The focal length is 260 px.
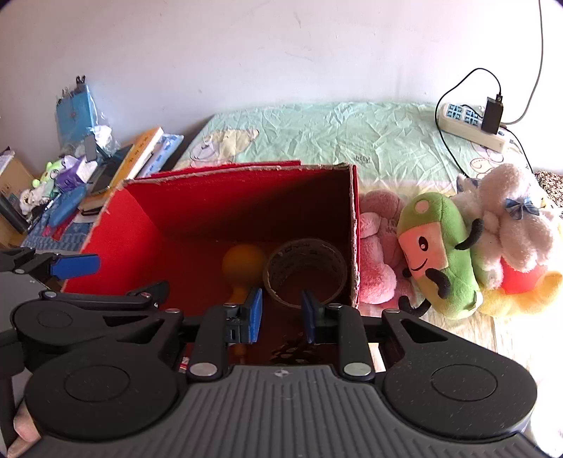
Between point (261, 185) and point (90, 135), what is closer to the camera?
point (261, 185)

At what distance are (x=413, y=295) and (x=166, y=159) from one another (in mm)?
636

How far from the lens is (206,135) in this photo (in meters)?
0.600

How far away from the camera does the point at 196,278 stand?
345 millimetres

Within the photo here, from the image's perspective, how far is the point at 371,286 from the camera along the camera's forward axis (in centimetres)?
22.9

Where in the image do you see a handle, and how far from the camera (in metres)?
(242, 264), 0.287 metres

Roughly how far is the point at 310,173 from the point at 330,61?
1.421 ft

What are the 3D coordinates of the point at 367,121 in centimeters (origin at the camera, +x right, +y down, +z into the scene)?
(18.4, -23.2, 51.6)

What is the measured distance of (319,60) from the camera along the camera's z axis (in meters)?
0.518

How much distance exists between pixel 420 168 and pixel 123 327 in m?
0.459

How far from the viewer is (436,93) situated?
50.5cm

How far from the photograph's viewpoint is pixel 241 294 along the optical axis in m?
0.281

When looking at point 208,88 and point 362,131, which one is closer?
point 362,131

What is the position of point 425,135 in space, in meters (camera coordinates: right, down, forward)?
(0.290, -0.189, 0.456)

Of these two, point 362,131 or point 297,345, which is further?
point 362,131

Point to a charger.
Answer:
[492, 116]

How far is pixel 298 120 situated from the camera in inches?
22.13

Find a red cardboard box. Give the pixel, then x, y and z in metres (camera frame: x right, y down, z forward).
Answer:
(115, 225), at (-0.219, -0.004, 0.294)

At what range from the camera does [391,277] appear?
0.229 metres

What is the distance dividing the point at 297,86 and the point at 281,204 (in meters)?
0.436
